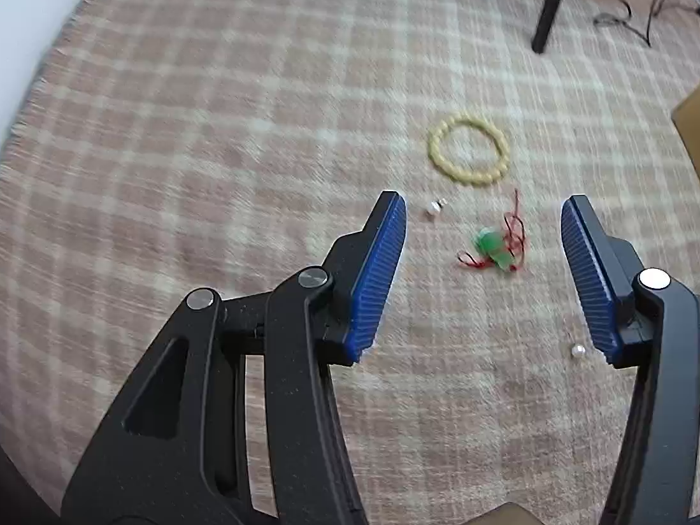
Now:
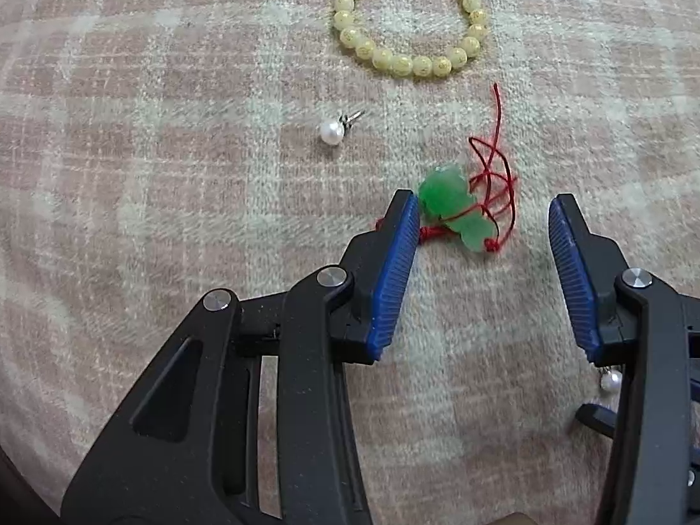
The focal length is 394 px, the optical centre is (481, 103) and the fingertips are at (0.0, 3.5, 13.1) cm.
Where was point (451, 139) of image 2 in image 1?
[492, 216]
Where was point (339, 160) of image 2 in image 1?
[435, 222]
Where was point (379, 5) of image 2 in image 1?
[452, 142]
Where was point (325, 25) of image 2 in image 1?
[424, 151]
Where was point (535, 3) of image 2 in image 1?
[537, 142]
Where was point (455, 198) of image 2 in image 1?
[494, 242]
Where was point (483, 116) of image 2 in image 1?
[508, 205]
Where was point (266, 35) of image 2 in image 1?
[393, 154]
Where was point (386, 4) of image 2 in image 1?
[456, 142]
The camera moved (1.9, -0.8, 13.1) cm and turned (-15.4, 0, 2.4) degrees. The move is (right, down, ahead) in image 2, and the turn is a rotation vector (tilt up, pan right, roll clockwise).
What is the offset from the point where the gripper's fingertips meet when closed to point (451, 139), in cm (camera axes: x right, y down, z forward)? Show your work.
Same point in image 1: (492, 216)
Lens distortion: small
With the camera's turn undone = (492, 216) rotated by (15.4, 0, -2.4) degrees = (494, 107)
Parallax in x = 494 - 451 = 43 px
Pixels from centre = 494 - 481 = 13 px
Depth = (focal length · move right - pixels from centre · move ahead) / parallax = (394 · 1.9 - 13 · 13.1) / 43 = (748.6 - 170.3) / 43 = 578.3 / 43 = 13.4 cm
Right of the camera = (x - centre x) · depth / focal length = (451 - 481) · 13.4 / 394 = -1.0 cm
Down from the camera = (y - centre y) · depth / focal length = (139 - 103) · 13.4 / 394 = 1.2 cm
Offset = (right, down, depth) - fingertips = (-1.0, 1.2, 13.4) - (0.0, 3.5, 13.1) = (-1.0, -2.3, 0.3) cm
If I closed now, would that point be between the fingertips? no
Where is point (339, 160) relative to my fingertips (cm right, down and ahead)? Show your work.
Same point in image 1: (435, 222)
Lens distortion: small
With the camera's turn undone = (435, 222) rotated by (15.4, 0, -2.4) degrees = (440, 114)
Parallax in x = 440 - 339 = 101 px
Pixels from centre = 440 - 481 = -41 px
Depth = (focal length · move right - pixels from centre · move ahead) / parallax = (394 · 1.9 - (-41) · 13.1) / 101 = (748.6 - (-537.1)) / 101 = 1285.7 / 101 = 12.7 cm
Right of the camera ≈ -4.9 cm
Down from the camera ≈ 2.0 cm
Offset = (right, down, depth) - fingertips = (-4.9, 2.0, 12.7) - (0.0, 3.5, 13.1) = (-4.9, -1.5, -0.4) cm
If I closed now, would that point be between the fingertips? maybe
